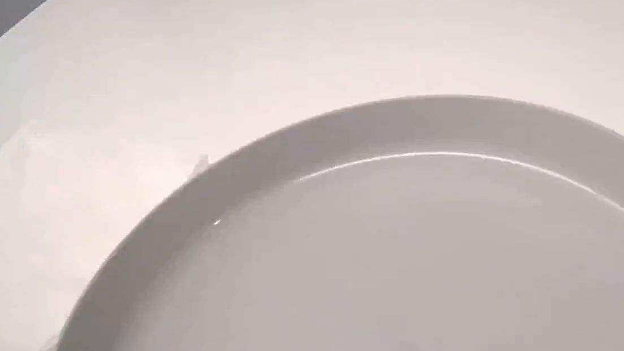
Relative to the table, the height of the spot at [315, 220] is 0.0 cm.
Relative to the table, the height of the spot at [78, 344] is 1.8 cm.
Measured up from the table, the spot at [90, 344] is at 1.5 cm.
